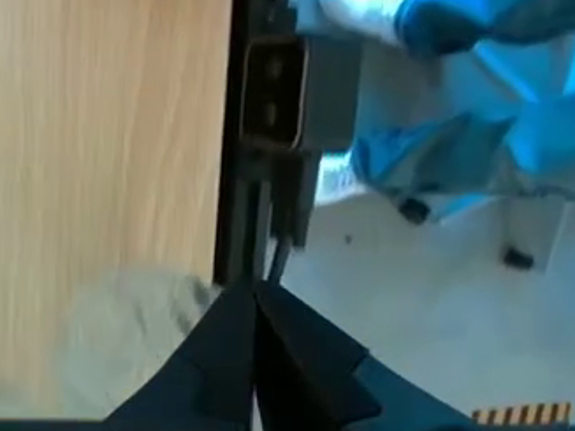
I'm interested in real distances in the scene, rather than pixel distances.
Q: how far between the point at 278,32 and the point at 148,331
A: Approx. 13.4cm
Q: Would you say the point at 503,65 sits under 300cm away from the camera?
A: Yes
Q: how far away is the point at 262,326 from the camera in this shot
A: Approx. 8.7cm
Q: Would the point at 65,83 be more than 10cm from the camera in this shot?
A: Yes
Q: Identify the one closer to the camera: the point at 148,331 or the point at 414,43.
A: The point at 148,331
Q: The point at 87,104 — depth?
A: Approx. 18.0cm
